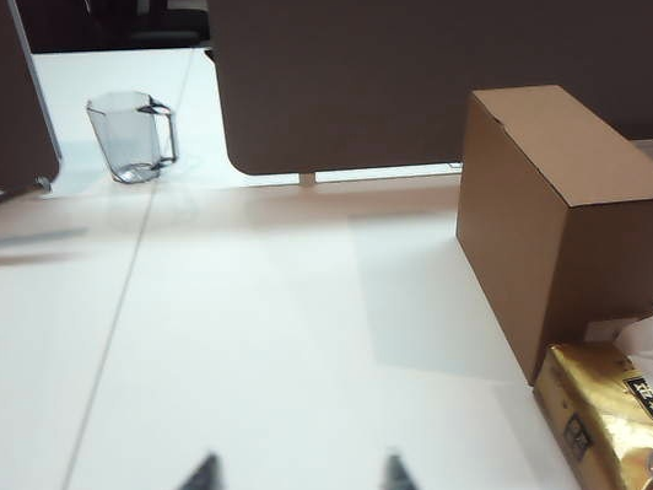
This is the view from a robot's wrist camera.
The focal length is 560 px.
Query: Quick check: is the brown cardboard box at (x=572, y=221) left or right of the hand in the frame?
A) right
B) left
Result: A
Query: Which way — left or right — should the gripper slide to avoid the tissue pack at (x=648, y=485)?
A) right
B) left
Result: B
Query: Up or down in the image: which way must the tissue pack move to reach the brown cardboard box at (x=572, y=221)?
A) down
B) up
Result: B
